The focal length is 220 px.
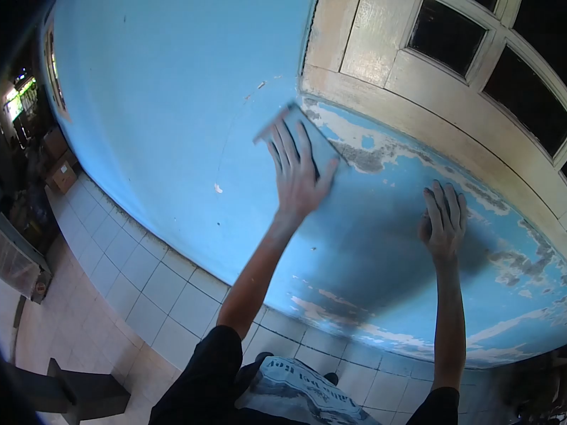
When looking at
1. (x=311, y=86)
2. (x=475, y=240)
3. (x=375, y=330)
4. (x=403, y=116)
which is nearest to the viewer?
(x=403, y=116)

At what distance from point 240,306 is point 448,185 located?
1.288 feet

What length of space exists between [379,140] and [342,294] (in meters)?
0.609

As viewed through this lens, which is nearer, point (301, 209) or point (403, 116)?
point (403, 116)

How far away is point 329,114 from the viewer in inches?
11.13

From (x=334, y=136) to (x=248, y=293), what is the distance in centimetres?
29.0

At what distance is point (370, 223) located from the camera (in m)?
0.405

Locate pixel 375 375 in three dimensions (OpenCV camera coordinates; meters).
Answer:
(0.606, 1.141, 1.100)

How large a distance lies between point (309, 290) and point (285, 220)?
1.844 ft

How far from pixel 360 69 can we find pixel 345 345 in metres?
1.568

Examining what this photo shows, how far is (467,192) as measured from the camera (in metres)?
0.246

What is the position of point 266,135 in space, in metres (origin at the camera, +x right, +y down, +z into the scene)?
(-0.031, -0.131, 0.356)

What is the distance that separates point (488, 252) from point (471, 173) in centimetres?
20.5

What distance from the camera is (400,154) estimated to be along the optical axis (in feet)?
0.890

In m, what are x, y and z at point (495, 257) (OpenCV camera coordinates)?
(0.431, 0.091, 0.280)

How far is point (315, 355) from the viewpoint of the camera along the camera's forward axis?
121.7 cm

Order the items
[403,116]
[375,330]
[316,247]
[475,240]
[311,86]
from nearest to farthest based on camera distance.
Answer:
1. [403,116]
2. [311,86]
3. [475,240]
4. [316,247]
5. [375,330]

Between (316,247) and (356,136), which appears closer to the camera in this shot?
(356,136)

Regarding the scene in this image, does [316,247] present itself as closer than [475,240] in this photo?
No

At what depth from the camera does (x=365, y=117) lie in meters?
0.263

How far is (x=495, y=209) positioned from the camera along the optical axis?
0.228 m

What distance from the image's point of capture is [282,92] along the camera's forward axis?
289 mm

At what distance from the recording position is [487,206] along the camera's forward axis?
0.774ft
